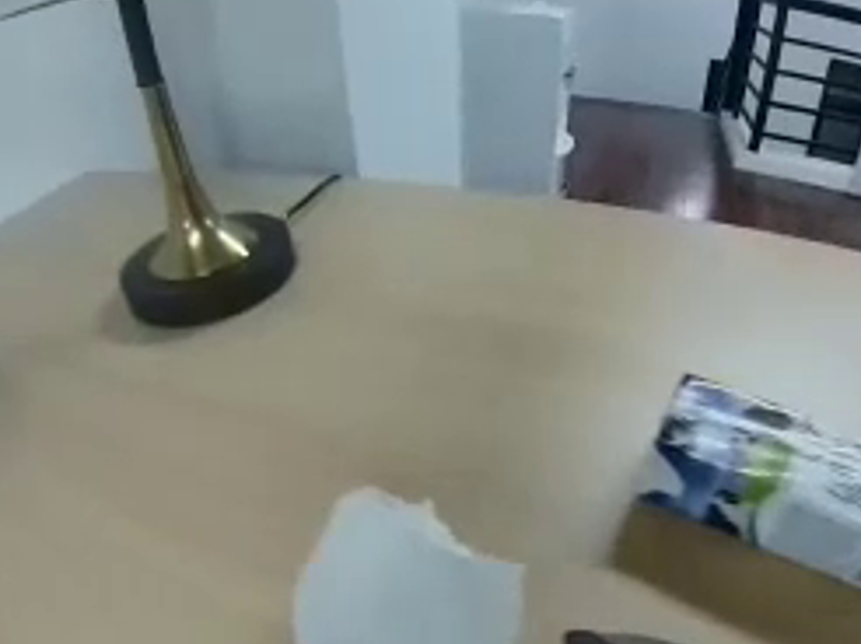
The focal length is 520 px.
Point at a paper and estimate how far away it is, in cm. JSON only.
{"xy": [411, 593], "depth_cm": 13.5}
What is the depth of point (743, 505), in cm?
19.5
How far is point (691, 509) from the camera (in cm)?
21.2
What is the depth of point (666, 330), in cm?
31.4
